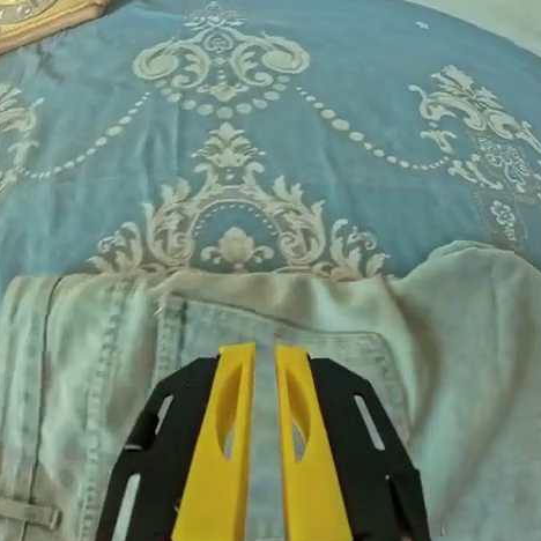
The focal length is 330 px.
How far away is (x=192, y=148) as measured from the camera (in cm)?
49.7

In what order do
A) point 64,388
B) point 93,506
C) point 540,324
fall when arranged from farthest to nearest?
point 540,324
point 64,388
point 93,506

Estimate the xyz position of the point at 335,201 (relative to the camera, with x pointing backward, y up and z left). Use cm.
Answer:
(-47.1, 10.2, -9.3)

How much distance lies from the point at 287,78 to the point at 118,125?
0.313m

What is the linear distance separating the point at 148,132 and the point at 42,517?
22.26 inches

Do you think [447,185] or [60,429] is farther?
[447,185]

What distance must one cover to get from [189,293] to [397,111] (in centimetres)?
51.6

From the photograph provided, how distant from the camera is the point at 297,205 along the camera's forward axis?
0.464m

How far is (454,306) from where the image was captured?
1.223 feet

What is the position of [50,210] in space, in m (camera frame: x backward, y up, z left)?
(-0.447, 0.113, 0.338)

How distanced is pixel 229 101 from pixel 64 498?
63.1 cm

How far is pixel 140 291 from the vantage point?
0.324 metres

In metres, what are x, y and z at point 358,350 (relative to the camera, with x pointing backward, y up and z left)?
(-0.308, -0.076, -0.088)

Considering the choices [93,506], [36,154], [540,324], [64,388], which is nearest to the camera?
[93,506]

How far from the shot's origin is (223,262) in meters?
0.420

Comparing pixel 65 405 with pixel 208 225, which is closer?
pixel 65 405

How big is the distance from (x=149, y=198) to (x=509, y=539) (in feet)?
2.251

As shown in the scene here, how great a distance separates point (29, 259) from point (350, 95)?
0.606 meters

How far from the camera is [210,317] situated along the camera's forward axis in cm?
32.7

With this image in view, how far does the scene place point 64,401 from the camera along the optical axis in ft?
0.922

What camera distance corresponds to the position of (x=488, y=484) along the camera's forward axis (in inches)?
11.42

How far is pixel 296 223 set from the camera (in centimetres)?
45.2
